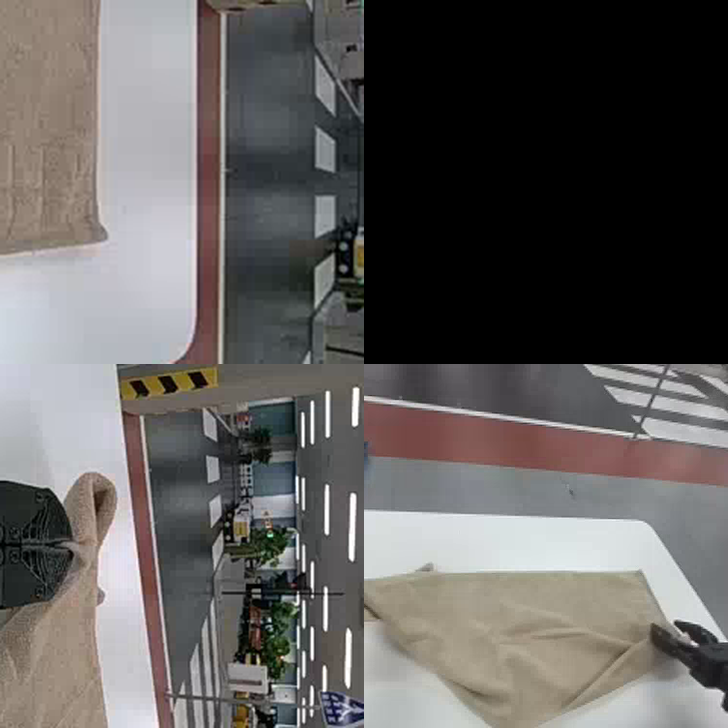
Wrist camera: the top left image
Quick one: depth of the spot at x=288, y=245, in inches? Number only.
196.1
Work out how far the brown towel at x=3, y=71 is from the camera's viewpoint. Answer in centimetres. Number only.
26.2
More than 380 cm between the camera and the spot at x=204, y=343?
No
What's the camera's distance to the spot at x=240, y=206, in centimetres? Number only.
353.2
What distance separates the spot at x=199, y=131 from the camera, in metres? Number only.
2.816
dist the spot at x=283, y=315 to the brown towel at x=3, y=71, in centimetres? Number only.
489.1
